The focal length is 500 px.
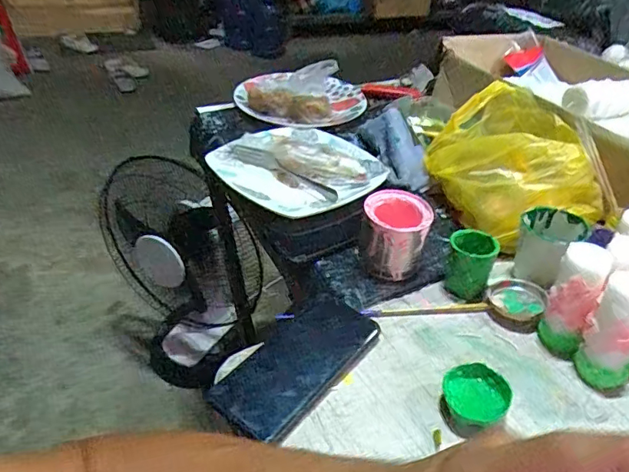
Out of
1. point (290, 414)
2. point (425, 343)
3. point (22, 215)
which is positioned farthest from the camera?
point (22, 215)

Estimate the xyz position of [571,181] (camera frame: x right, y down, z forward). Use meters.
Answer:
(0.303, -0.064, 0.582)

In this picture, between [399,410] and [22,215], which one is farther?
[22,215]

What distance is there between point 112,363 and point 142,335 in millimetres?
113

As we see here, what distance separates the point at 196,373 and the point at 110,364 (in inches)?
10.58

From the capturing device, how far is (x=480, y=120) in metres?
0.702

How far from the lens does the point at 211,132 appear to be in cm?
89.3

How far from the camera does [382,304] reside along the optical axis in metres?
0.540

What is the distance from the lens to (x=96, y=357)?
149.9cm

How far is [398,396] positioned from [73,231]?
5.812ft

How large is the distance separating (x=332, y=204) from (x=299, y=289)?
5.19 inches

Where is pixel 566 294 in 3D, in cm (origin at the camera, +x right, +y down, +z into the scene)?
(22.9, 5.3, 45.2)

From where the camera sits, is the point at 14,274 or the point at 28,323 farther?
the point at 14,274

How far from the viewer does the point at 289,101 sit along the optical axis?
874 mm

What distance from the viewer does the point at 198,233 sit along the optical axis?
1.247 metres

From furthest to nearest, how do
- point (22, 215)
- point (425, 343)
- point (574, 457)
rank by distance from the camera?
point (22, 215)
point (425, 343)
point (574, 457)

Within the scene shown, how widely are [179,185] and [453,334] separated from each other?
837 mm

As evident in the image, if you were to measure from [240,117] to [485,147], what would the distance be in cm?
46.2

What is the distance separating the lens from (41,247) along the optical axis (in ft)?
6.564

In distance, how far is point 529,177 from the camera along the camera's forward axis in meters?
0.586

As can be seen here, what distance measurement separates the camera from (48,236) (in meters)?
1.993

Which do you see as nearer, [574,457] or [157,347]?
[574,457]

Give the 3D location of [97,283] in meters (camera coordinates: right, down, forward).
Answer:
(-0.784, 0.170, 1.827)
